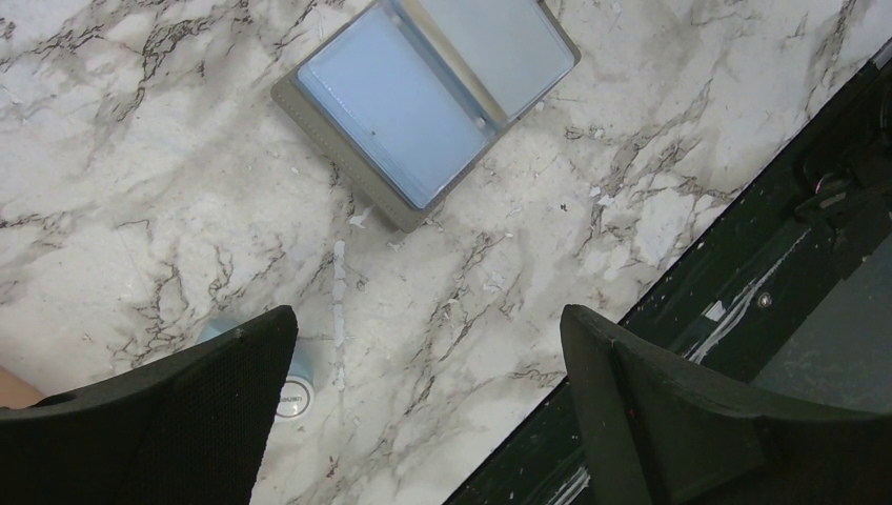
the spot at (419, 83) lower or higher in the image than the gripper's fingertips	higher
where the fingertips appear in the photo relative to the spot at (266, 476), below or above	above
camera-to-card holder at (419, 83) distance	25 centimeters
